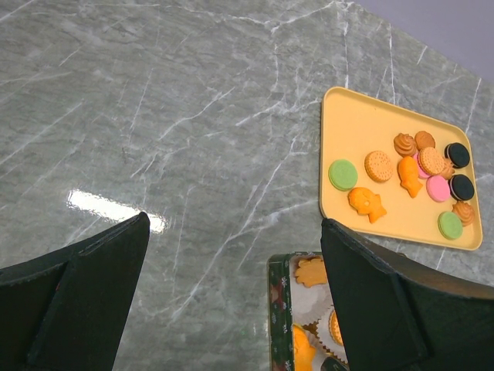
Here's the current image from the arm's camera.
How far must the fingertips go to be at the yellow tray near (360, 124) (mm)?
396 millimeters.

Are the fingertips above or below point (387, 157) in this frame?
In the frame, the fingertips are below point (387, 157).

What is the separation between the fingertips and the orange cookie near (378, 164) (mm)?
Estimated at 371 millimeters.

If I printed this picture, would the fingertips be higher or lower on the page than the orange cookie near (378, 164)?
In the picture, the fingertips appear lower than the orange cookie near (378, 164).

